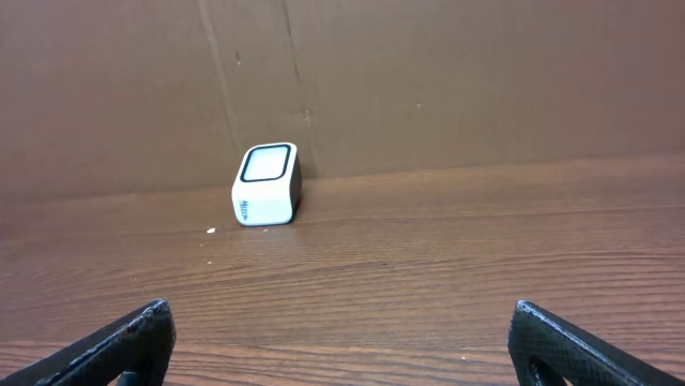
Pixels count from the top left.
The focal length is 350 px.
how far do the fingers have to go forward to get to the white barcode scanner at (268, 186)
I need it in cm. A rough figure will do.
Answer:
39 cm forward.
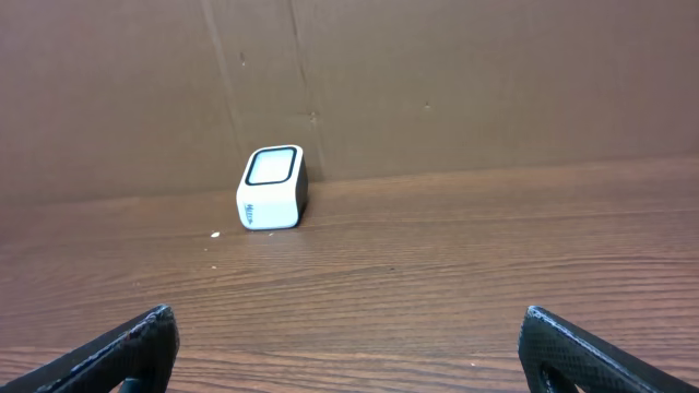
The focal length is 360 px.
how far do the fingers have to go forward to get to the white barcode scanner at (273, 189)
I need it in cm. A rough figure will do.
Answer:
39 cm forward.
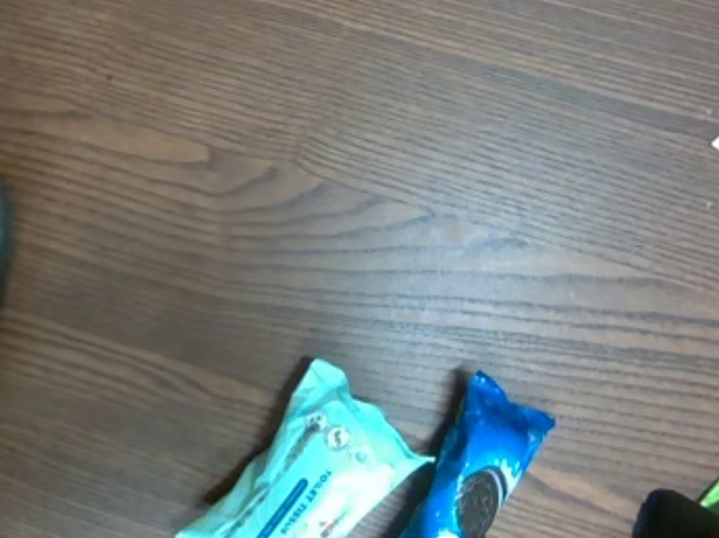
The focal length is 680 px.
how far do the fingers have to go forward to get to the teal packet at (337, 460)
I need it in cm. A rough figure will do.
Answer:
21 cm forward.
